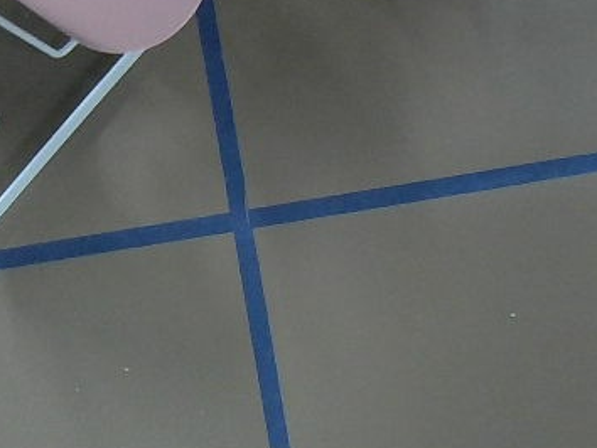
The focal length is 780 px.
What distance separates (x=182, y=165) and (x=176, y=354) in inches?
3.66

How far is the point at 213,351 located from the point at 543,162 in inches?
7.45

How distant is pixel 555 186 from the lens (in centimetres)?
39.0

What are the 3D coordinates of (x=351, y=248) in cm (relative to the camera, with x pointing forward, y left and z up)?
(38.7, -2.6, -1.2)

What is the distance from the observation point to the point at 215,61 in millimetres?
393

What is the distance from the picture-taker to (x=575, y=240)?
388mm

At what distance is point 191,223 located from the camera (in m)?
0.388

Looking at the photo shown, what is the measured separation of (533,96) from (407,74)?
0.212ft

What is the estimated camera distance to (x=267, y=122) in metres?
0.391

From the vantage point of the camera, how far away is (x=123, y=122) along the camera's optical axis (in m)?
0.391

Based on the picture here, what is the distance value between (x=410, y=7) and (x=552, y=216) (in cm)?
12.6

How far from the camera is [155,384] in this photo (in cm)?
38.3

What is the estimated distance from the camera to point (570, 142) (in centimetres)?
39.2

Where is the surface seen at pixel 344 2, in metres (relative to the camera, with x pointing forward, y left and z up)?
(0.395, -0.023, 0.111)

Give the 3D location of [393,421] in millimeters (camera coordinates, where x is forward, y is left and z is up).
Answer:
(382, -47, -98)

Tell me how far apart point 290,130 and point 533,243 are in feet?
0.437

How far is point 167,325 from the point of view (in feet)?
1.262

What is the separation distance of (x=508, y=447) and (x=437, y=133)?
0.159m
